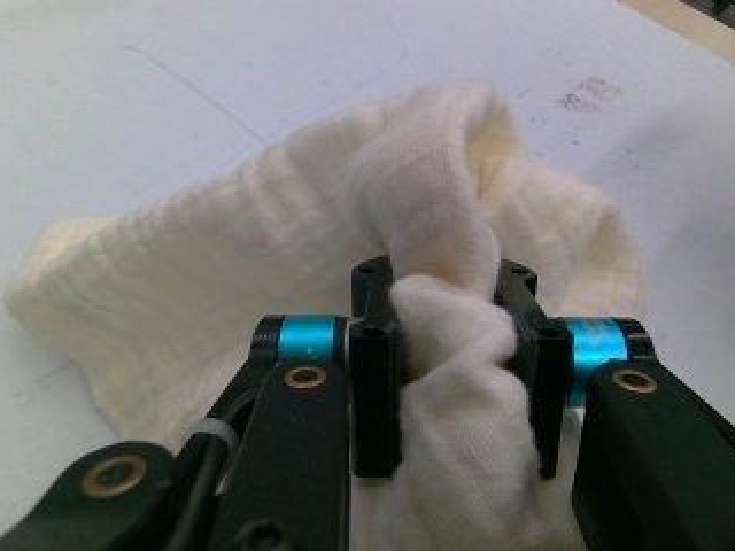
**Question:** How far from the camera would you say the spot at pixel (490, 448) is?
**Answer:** Along the camera's viewing axis, the spot at pixel (490, 448) is 7.4 cm out.

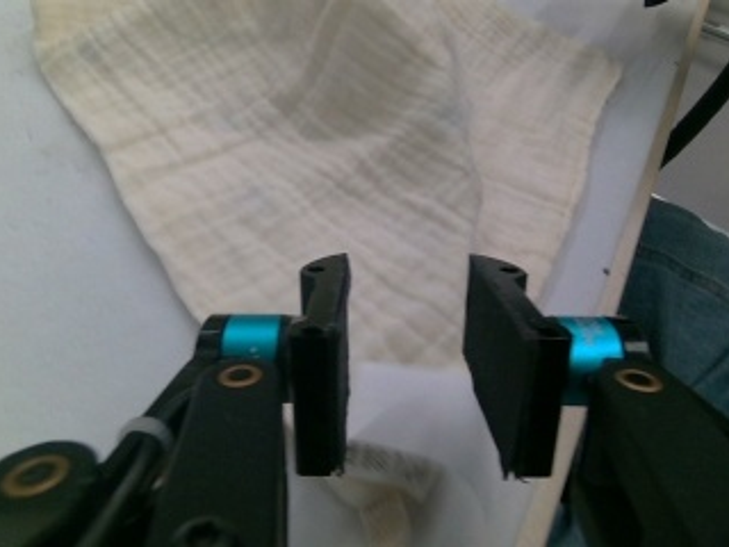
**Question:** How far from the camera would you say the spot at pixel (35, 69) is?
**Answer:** Along the camera's viewing axis, the spot at pixel (35, 69) is 22.3 cm out.

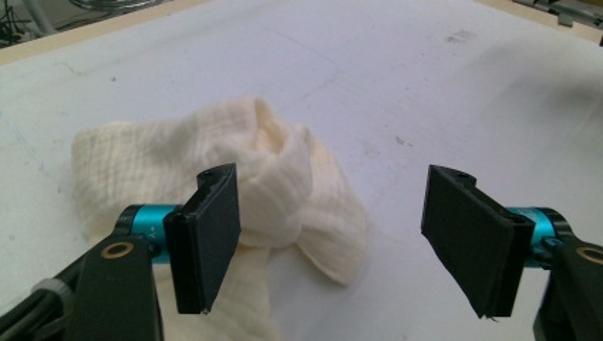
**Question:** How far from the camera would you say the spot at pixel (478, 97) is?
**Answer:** Along the camera's viewing axis, the spot at pixel (478, 97) is 32.5 cm out.

